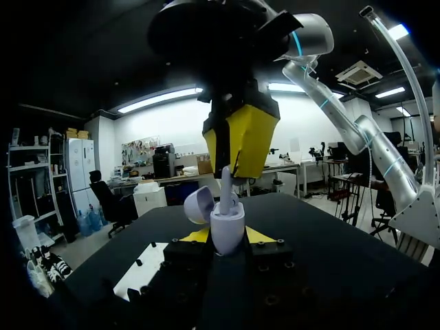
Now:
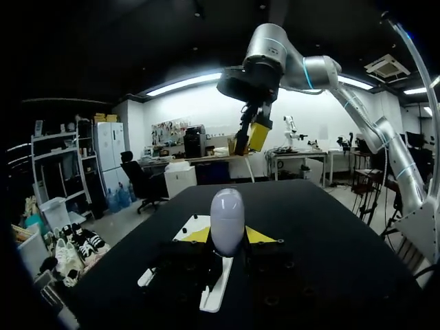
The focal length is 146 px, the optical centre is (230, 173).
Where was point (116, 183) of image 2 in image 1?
[87, 205]
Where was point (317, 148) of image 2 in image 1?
[289, 160]
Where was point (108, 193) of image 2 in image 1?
[79, 215]
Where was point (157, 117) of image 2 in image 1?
[127, 135]
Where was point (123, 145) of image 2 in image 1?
[93, 164]
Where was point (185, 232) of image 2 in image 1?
[141, 264]
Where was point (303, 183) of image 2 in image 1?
[280, 194]
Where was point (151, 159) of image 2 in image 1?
[121, 179]
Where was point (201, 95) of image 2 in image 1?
[170, 113]
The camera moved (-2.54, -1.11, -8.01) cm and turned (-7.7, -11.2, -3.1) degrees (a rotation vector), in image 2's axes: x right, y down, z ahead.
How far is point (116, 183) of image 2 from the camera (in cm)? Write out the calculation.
Match in image 1: (87, 205)
Lens distortion: too large to triangulate
Depth: about 250.1 cm
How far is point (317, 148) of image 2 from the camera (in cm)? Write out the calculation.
Match in image 1: (289, 160)
Lens distortion: too large to triangulate
Depth: about 218.4 cm
